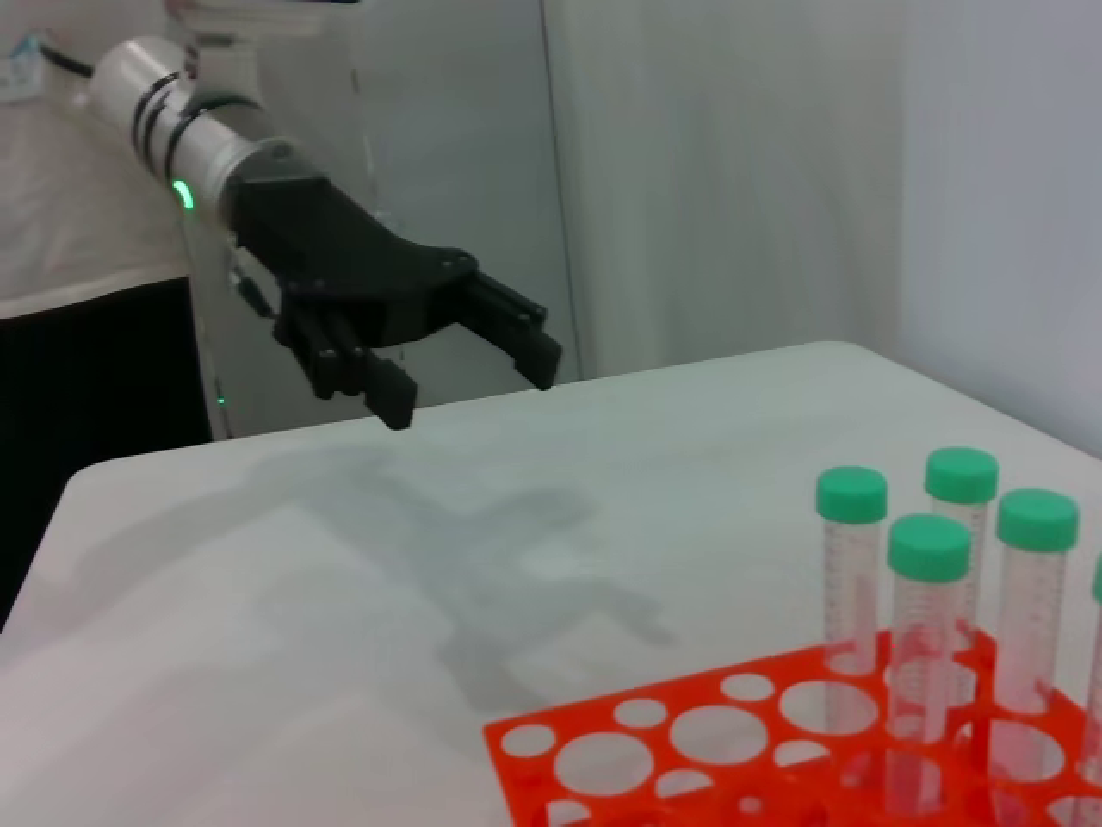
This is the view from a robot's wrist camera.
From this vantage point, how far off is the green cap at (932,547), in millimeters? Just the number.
274

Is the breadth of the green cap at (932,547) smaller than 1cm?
Nope

